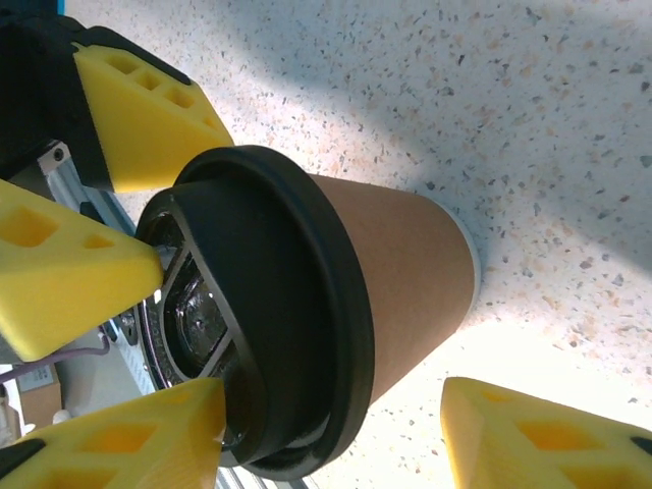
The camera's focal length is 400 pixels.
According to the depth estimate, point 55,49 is 0.133 meters from the camera.
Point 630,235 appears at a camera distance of 0.118 meters.
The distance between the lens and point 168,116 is 0.140 meters.
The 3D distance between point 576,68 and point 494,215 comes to 0.052 meters.
